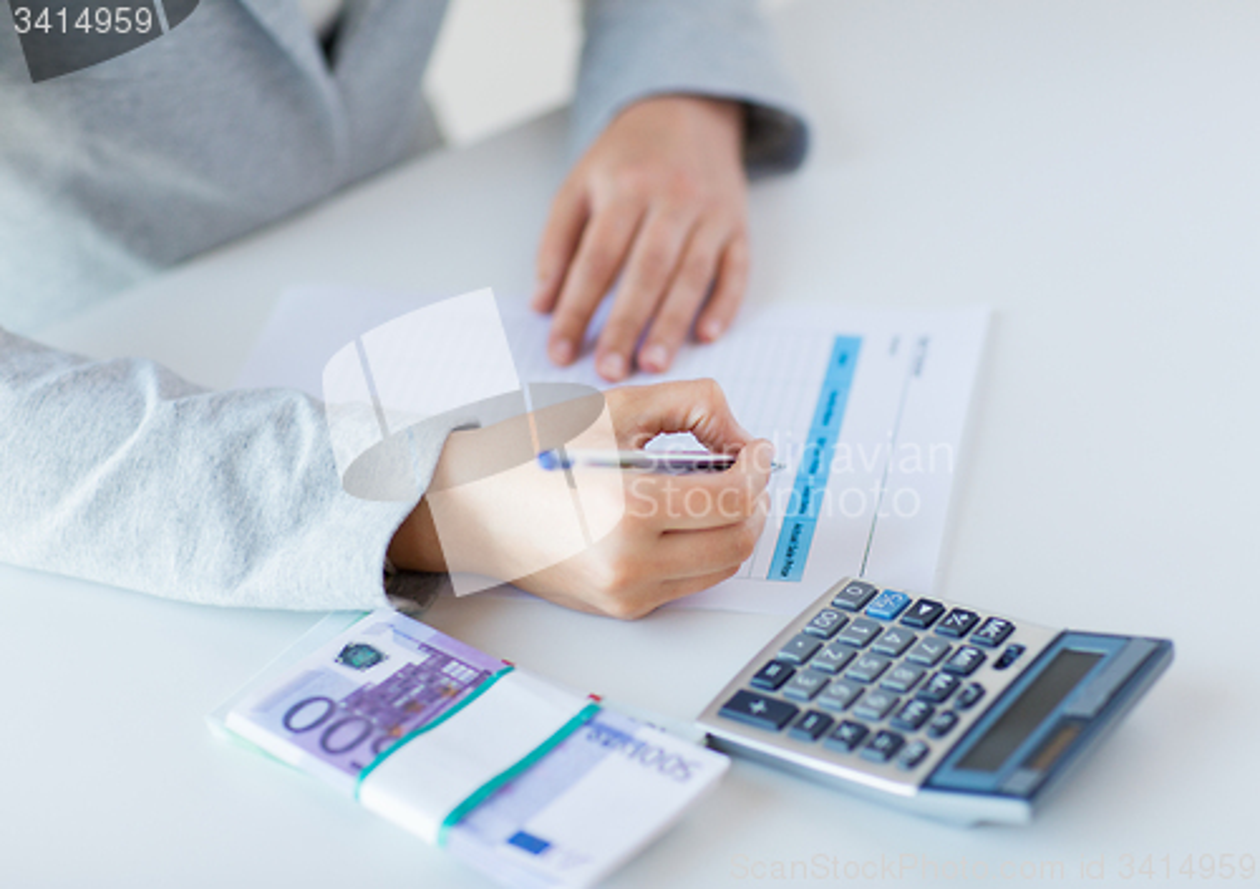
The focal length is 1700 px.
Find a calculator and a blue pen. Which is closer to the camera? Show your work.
Calculator: pixel (933, 701), depth ~ 60.0 cm
Blue pen: pixel (643, 459), depth ~ 69.2 cm
Depths: 60.0 < 69.2
Closer to the camera: calculator
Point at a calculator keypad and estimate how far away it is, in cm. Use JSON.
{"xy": [875, 676], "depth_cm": 61.6}
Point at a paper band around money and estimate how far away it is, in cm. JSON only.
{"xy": [469, 751], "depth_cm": 59.9}
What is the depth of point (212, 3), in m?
0.910
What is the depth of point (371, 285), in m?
0.965
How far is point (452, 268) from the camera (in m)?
0.981
